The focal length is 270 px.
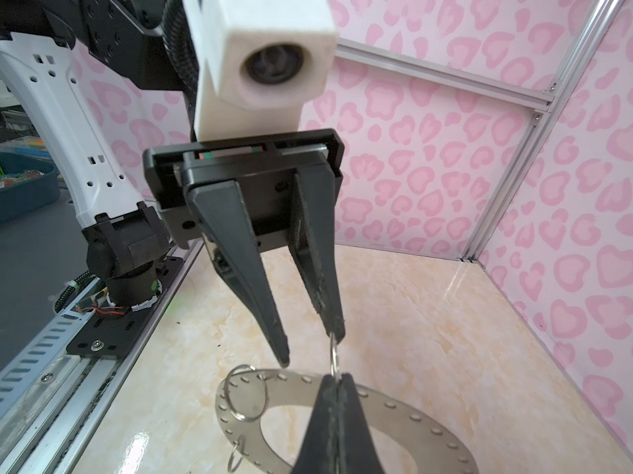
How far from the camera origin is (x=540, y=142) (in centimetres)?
59.6

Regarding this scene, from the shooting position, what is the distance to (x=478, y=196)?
704mm

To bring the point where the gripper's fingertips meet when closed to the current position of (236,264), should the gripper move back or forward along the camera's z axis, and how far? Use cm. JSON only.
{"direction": "forward", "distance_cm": 2.2}

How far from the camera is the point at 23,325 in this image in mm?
392

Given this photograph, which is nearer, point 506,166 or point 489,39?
point 489,39

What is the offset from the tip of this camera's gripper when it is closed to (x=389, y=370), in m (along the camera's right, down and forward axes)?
(0.111, 0.148, 0.319)

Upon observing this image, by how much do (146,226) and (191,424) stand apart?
242 mm

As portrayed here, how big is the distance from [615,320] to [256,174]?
2.067 ft

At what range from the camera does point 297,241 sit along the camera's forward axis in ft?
0.535

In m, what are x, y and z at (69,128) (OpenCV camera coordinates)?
(-0.283, -0.117, 0.329)

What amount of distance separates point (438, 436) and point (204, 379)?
33.3cm

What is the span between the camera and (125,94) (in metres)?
0.603

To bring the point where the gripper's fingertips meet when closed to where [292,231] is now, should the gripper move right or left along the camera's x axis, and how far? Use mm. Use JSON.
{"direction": "left", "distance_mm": 20}

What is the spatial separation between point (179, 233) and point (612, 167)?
702mm

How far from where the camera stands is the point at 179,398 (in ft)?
1.130

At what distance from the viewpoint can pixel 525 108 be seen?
0.594 m

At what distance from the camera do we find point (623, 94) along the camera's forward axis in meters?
0.450

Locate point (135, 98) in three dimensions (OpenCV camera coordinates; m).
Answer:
(-0.389, -0.281, 0.606)

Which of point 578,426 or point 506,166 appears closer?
point 578,426

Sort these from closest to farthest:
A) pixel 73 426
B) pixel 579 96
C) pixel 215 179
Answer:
pixel 215 179, pixel 73 426, pixel 579 96

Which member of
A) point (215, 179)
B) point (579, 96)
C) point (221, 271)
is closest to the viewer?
point (215, 179)

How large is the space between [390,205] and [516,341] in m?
0.403

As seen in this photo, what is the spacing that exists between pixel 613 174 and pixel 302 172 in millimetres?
640

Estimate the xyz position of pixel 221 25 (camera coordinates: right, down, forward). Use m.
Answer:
(-0.025, -0.053, 0.073)

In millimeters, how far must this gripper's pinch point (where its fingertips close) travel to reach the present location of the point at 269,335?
34

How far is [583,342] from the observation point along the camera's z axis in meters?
0.458
